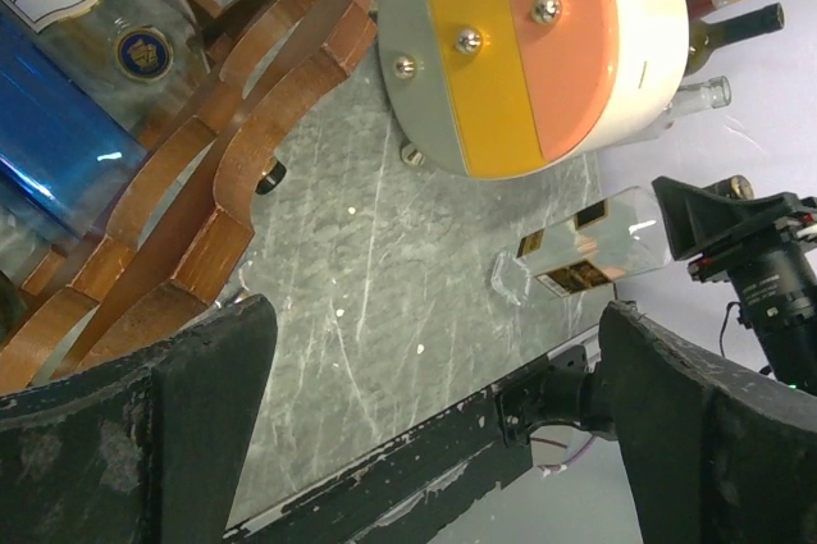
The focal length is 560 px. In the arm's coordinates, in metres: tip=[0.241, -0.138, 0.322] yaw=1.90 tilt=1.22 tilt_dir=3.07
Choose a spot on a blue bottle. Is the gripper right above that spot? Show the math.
Blue bottle: pixel (7, 122)
Where the gripper would land: (97, 314)
Gap right in the image ≈ -0.069 m
Gap up in the image ≈ 0.092 m
Image right, in the arm's axes = (cos(yaw), sin(yaw)) = (cos(1.90), sin(1.90)) = (-0.323, 0.946)
Image up, in the arm's axes = (-sin(yaw), cos(yaw)) = (-0.946, -0.323)
Move = gap right × image right + gap up × image up = -0.069 × (-0.323, 0.946) + 0.092 × (-0.946, -0.323) = (-0.065, -0.095) m
Target = tip + move = (0.241, -0.138) + (-0.065, -0.095) = (0.176, -0.233) m
Length of the move = √((-0.065)² + (-0.095)²) = 0.115 m
Lined up (within 0.02 m)? 0.115 ≥ 0.02, so no
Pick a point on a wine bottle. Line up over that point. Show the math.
Wine bottle: pixel (575, 254)
Where the gripper would land: (97, 314)
Gap right in the image ≈ 0.366 m
Gap up in the image ≈ 0.068 m
Image right, in the arm's axes = (cos(yaw), sin(yaw)) = (cos(1.90), sin(1.90)) = (-0.323, 0.946)
Image up, in the arm's axes = (-sin(yaw), cos(yaw)) = (-0.946, -0.323)
Move = gap right × image right + gap up × image up = 0.366 × (-0.323, 0.946) + 0.068 × (-0.946, -0.323) = (-0.183, 0.324) m
Target = tip + move = (0.241, -0.138) + (-0.183, 0.324) = (0.058, 0.186) m
Length of the move = √((-0.183)² + 0.324²) = 0.372 m
Lined up before moving (within 0.02 m)? 0.372 ≥ 0.02, so no
